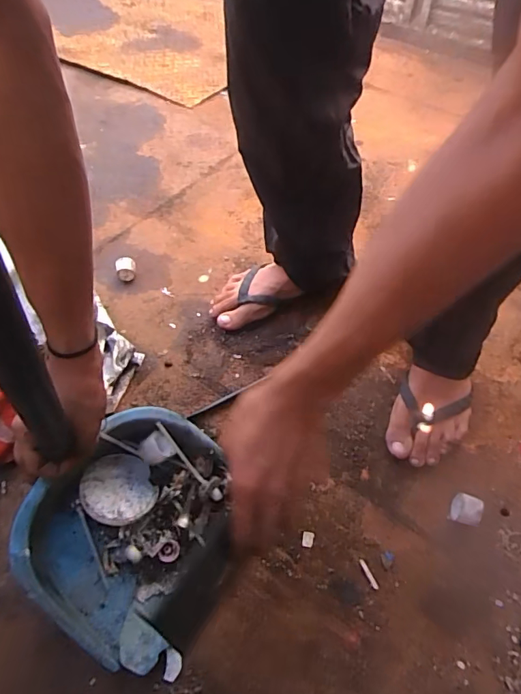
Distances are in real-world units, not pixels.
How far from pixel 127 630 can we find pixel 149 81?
1308mm

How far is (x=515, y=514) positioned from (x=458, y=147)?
0.481 m

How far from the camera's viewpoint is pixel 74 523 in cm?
49.7

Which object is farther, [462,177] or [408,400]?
[408,400]

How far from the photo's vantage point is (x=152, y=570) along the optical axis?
1.643ft

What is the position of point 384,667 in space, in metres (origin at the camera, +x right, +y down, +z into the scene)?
(0.124, 0.320, 0.464)

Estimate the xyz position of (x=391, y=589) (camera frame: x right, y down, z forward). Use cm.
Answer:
(14.4, 26.7, 51.0)

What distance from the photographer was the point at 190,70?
1.286 meters

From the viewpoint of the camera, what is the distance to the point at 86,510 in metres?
0.492

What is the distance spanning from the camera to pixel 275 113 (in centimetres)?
49.4

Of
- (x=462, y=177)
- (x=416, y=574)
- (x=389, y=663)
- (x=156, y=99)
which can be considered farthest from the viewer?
(x=156, y=99)

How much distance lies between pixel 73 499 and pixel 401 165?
37.28 inches

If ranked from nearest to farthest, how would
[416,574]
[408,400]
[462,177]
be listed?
[462,177] < [416,574] < [408,400]

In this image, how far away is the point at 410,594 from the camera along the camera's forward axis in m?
0.507

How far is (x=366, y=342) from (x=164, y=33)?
151.4 cm

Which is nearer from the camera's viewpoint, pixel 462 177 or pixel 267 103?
pixel 462 177

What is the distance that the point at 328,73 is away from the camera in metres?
0.466

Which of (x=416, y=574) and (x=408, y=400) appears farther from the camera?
(x=408, y=400)

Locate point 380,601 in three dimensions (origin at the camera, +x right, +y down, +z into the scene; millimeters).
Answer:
(129, 275, 501)

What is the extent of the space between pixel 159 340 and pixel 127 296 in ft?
0.402

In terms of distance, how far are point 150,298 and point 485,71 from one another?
3.625 feet

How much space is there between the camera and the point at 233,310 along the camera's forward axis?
73.6cm

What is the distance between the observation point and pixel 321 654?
0.471 metres
